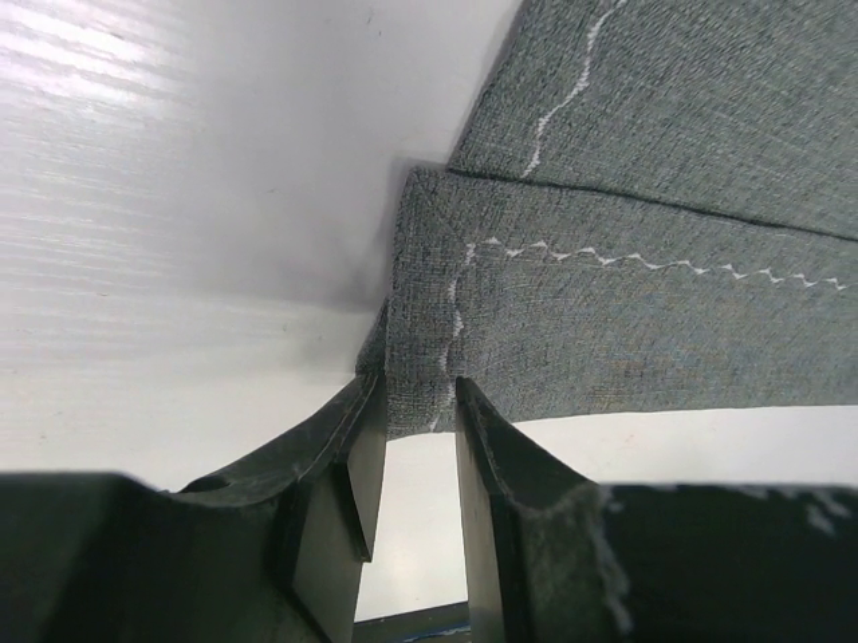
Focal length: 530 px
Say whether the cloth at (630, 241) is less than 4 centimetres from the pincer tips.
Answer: no
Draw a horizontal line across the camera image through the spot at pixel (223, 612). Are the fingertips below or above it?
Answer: above
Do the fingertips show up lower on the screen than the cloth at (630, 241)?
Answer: yes
